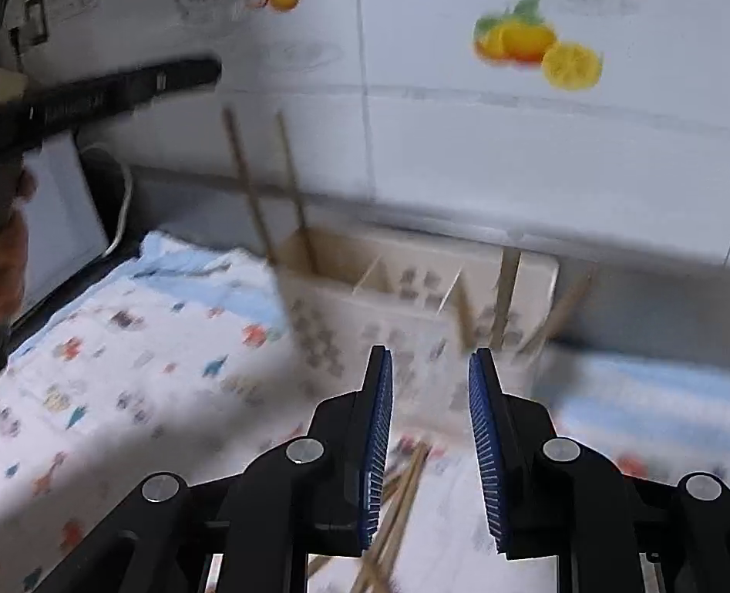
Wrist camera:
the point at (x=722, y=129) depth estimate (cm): 26
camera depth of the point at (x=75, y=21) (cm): 52
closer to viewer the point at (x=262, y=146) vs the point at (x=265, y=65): point at (x=265, y=65)
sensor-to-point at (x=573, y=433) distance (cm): 35
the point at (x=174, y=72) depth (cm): 20
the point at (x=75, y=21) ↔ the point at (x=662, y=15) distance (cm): 73
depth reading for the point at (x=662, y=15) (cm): 23
